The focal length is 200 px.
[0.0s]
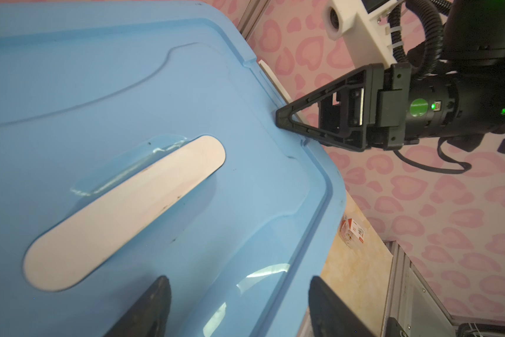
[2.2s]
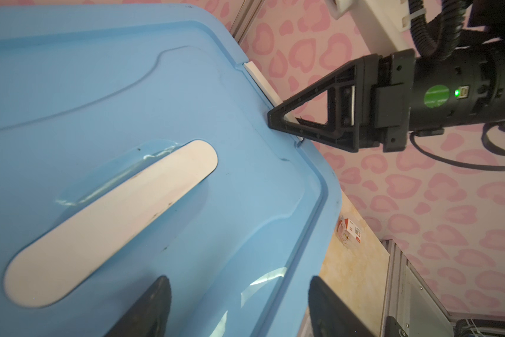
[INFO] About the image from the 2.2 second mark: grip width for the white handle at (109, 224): 1 inch.
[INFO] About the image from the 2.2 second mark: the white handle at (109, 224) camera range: 4 inches.
